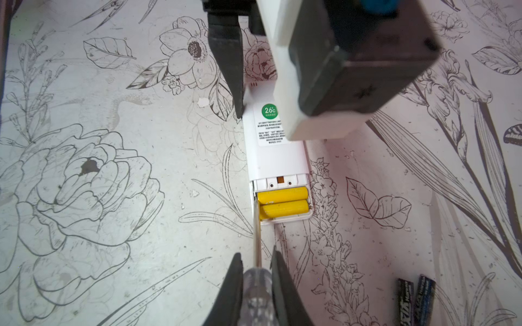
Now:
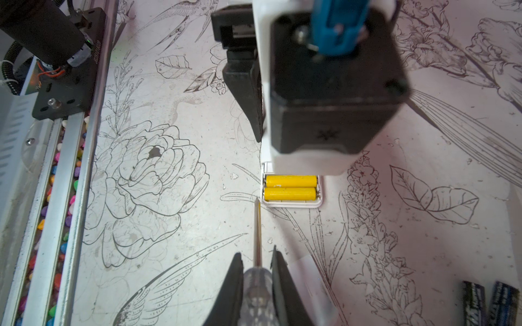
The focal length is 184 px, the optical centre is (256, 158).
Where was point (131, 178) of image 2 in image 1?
[57, 202]
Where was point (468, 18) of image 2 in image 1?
hidden
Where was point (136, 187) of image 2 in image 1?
[65, 213]
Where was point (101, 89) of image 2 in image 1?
[1, 75]
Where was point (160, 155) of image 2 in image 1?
[97, 170]
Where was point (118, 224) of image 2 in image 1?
[40, 263]
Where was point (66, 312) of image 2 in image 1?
out of view
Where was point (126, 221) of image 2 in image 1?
[52, 257]
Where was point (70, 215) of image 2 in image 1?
out of view
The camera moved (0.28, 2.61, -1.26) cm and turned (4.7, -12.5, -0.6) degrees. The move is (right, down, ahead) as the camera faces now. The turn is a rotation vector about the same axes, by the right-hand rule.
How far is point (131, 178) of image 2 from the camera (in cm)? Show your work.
In image 1: (57, 202)
Lens distortion: small
Corrected for the turn = (57, 202) rotated by (-4.7, 12.5, 0.6) degrees = (125, 207)
Parallax in y = 207 − 178 = 29 px
Pixels from centre = 207 − 158 = 49 px
Depth = (focal length × move down − pixels from centre × move ahead) ÷ parallax = (184 × 2.61 − 49 × (-1.26)) ÷ 29 = (480.24 − (-61.74)) ÷ 29 = 541.98 ÷ 29 = 18.7 cm
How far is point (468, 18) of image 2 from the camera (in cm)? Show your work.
In image 1: hidden, so can't triangulate
Estimated depth ≈ 21.8 cm
